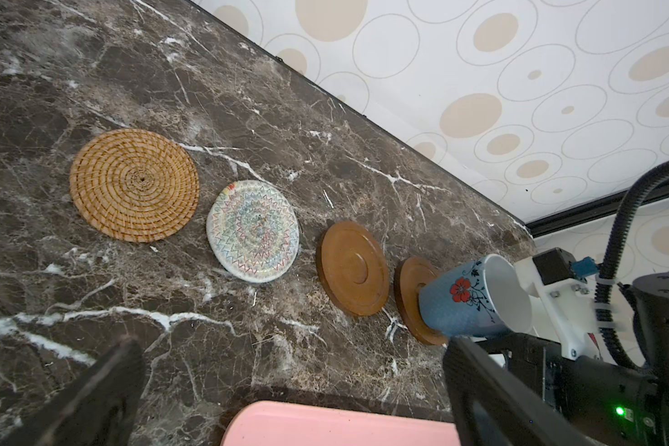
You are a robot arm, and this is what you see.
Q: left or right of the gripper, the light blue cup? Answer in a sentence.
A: I'm going with right.
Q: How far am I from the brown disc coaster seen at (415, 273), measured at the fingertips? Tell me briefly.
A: Something like 38.6 cm.
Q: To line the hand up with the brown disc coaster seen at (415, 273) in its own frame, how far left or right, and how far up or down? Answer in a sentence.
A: You'd move 17.5 cm to the right and 21.2 cm down.
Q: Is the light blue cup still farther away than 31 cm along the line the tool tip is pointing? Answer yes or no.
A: No
